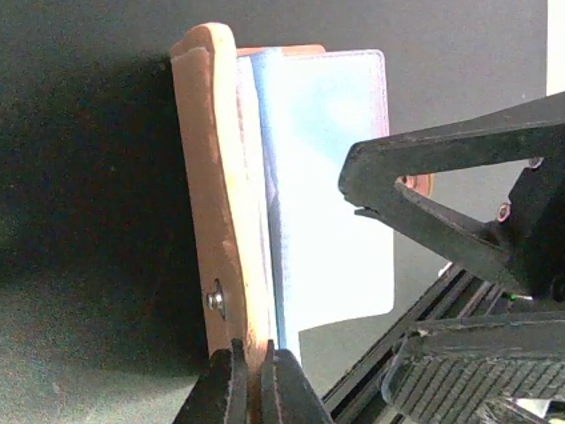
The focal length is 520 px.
Operator: distance the surface at [229, 224] and the surface at [472, 348]
(in cm) Leave out the unit.
Robot: 4.5
Operator: Depth estimate for the surface at [97, 399], please. (in cm) Leave out the unit.
Robot: 13.4
Operator: delta depth the surface at [91, 334] vs the surface at [485, 323], in cm? Leave out the unit.
Robot: 4.3
Operator: Pick the farther one: the surface at [348, 112] or the surface at [472, 348].
Robot: surface at [348, 112]
Operator: How far back from the lens is the surface at [361, 72], in cm? Leave out the unit.
Robot: 16.7
Operator: Estimate how far the surface at [91, 334] lies from the surface at [348, 112] in the physical scene. (in cm) Leave out the unit.
Robot: 10.0
